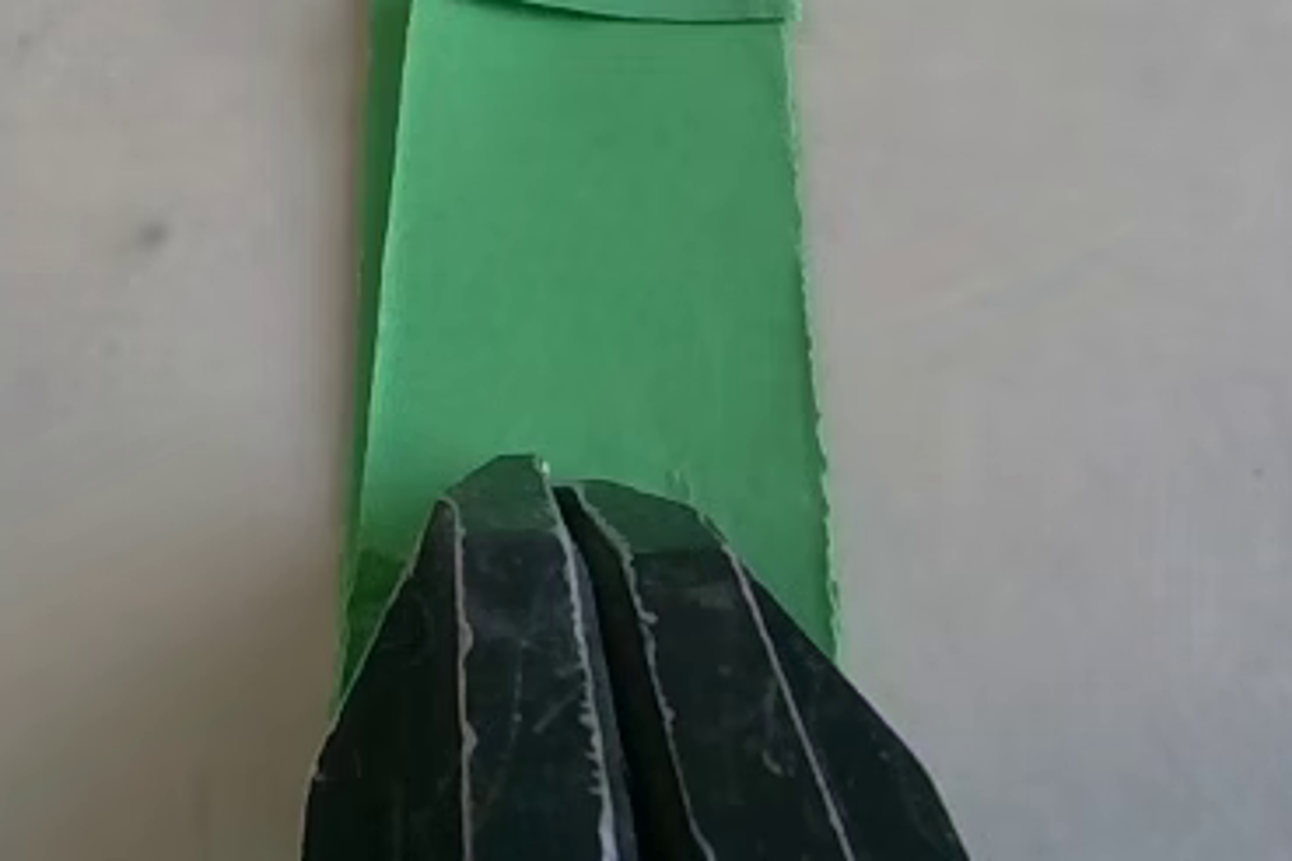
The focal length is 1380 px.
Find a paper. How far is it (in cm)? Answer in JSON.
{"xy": [586, 302], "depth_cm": 11.3}
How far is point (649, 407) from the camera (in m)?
0.108
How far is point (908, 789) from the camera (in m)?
0.065
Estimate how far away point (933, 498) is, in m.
0.103
